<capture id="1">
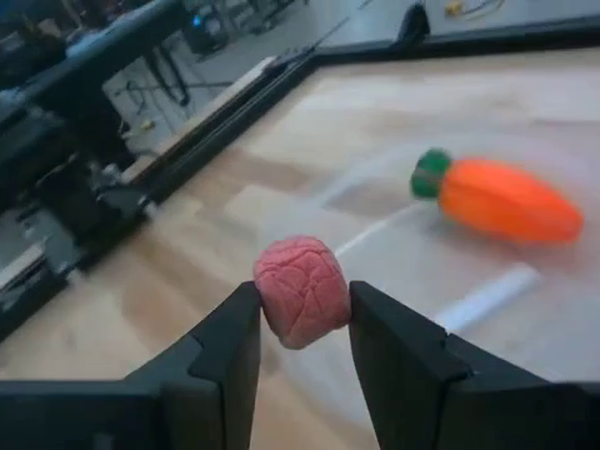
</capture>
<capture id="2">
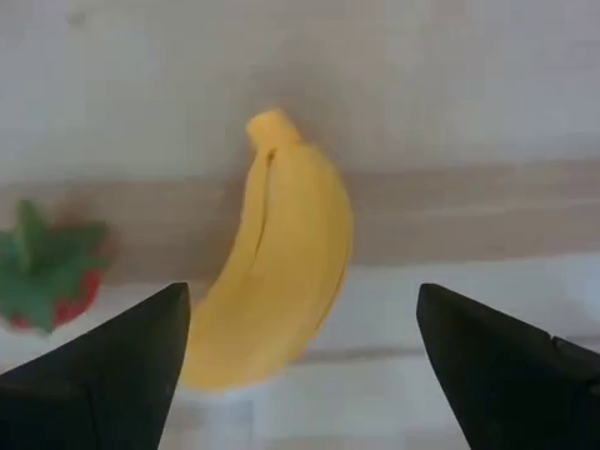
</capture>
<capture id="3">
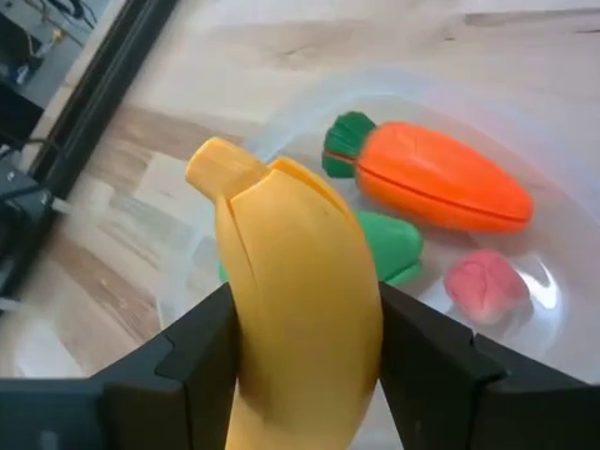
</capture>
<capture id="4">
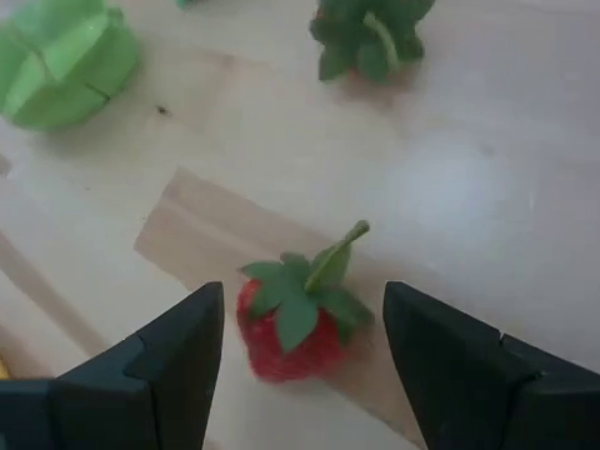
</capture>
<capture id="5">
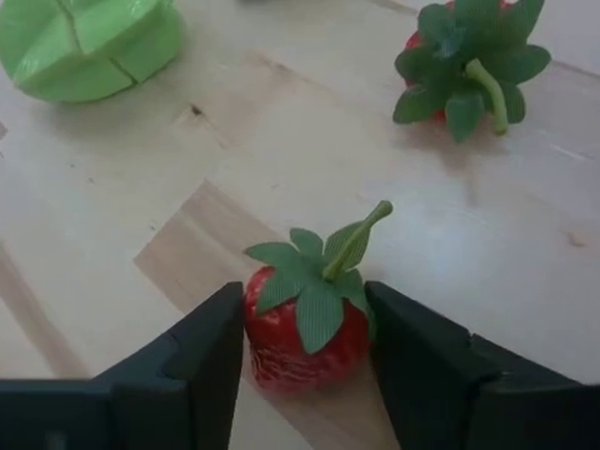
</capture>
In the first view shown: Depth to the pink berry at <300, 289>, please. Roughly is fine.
The camera is 96 millimetres from the pink berry at <300, 289>.
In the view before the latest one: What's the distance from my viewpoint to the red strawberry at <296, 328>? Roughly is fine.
Depth: 94 millimetres.
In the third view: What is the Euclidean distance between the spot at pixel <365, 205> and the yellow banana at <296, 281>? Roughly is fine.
It's about 145 millimetres.
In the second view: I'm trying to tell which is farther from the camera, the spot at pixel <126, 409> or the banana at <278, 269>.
The banana at <278, 269>.
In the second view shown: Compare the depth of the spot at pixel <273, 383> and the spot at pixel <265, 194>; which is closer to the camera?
Should be the spot at pixel <265, 194>.
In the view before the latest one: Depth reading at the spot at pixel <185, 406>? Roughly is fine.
I'd estimate 71 millimetres.
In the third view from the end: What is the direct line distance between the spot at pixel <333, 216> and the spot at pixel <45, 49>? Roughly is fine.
About 4041 millimetres apart.
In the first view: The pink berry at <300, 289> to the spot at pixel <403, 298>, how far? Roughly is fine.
Approximately 159 millimetres.
